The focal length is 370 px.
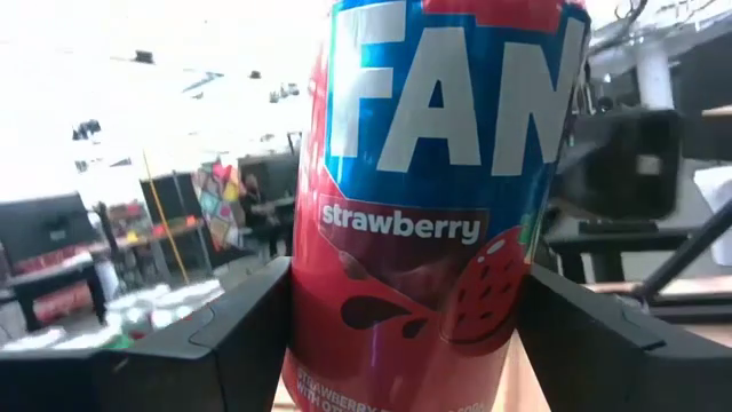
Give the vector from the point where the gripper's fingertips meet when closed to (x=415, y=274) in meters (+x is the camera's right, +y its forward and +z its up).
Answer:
(-0.001, -0.033, 0.006)

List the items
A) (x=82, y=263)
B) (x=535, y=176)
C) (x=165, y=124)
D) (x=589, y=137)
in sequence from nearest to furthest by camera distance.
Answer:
1. (x=535, y=176)
2. (x=589, y=137)
3. (x=82, y=263)
4. (x=165, y=124)

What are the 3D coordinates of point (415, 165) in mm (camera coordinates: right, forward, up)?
(9, 72, 9)

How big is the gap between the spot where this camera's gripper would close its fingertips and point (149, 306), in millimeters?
308

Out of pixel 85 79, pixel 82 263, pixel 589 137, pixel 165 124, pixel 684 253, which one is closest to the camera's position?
pixel 589 137

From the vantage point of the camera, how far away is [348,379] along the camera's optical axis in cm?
8.5

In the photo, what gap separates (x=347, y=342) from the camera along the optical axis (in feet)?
0.273

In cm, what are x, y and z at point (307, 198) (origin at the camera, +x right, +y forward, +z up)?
(-1.4, 8.6, 0.2)

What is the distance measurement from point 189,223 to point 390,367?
4636 mm

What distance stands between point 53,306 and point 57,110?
2.106 m

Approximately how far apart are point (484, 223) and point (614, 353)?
0.032m

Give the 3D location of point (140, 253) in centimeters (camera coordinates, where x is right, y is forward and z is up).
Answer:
(-241.7, 387.7, -46.5)

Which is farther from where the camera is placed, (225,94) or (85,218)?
(225,94)

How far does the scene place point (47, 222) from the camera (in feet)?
8.503

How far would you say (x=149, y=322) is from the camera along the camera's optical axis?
318 mm

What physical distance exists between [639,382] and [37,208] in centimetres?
343.6

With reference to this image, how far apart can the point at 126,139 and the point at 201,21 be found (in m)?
2.009

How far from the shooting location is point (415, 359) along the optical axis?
8.2cm

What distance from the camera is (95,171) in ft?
13.086

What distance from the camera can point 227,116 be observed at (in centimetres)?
453.1

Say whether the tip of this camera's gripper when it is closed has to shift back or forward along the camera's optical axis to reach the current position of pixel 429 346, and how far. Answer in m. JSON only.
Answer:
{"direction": "back", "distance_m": 0.028}

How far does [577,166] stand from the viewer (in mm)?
186

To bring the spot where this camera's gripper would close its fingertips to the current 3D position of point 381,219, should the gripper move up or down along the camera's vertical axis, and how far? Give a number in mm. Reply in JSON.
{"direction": "up", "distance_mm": 17}

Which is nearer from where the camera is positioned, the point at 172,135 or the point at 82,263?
the point at 82,263

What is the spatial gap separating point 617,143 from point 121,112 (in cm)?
501.9

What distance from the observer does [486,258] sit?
0.258ft

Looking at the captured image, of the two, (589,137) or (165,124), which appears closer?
(589,137)
